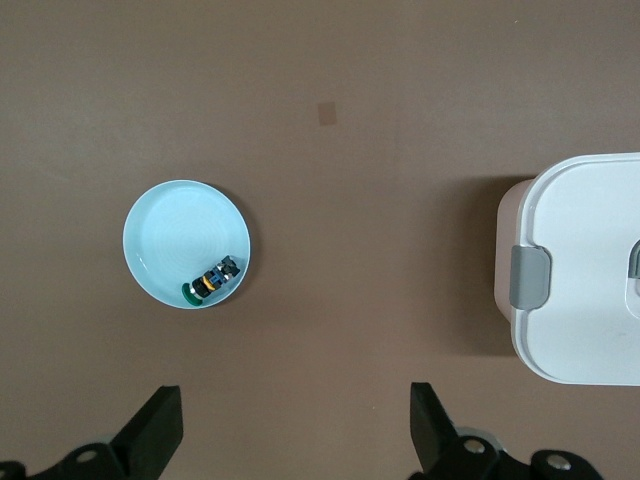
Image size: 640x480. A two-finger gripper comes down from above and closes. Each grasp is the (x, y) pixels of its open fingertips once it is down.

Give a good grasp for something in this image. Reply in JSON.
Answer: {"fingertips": [[198, 268], [216, 309]]}

